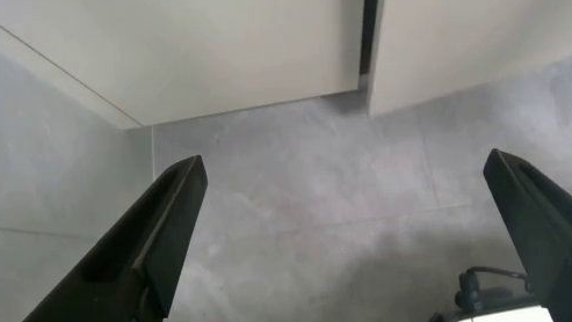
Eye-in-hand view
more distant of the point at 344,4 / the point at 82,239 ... the point at 82,239
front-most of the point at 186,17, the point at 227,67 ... the point at 186,17
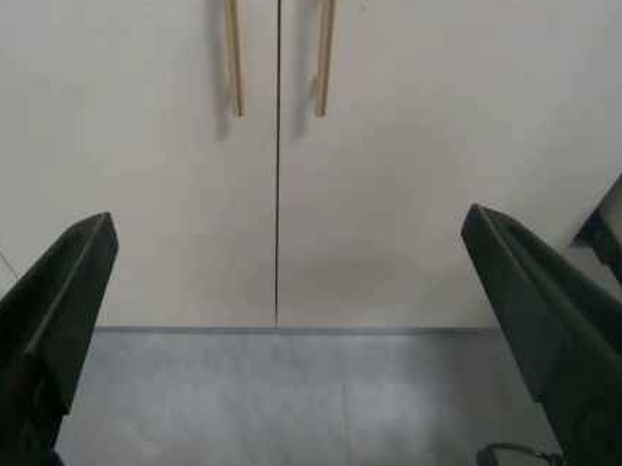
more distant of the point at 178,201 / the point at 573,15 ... the point at 178,201
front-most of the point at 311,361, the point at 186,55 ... the point at 186,55
